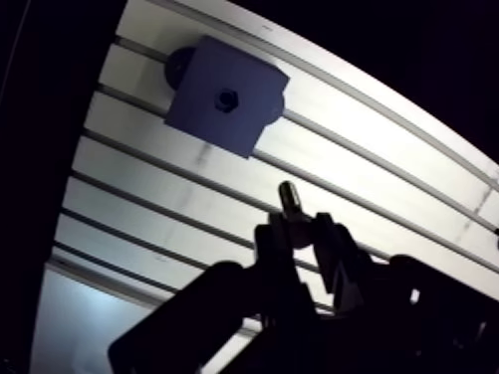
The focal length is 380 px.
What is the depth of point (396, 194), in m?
0.41
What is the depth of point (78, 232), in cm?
41.9
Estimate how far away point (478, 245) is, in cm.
44.3
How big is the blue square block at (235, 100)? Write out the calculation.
Real size ≈ 11.5 cm
Edges: (164, 70), (278, 119)
Size in pixels = √((278 - 164)² + (119 - 70)²) = 124 px
